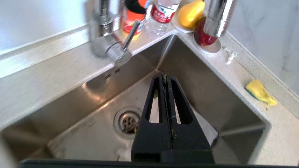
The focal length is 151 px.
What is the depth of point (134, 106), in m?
0.614
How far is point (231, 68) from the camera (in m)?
0.484
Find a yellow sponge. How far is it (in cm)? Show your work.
Pixel: (260, 92)
Opposite edges: (249, 82), (273, 105)
Apparent size = sqrt((273 - 249)**2 + (105 - 82)**2) = 33 px
Actual size ~ 9.4 cm
Depth = focal length * actual size / apparent size = 151 * 9.4 / 33 = 43.0 cm
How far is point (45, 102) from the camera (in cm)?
30.7
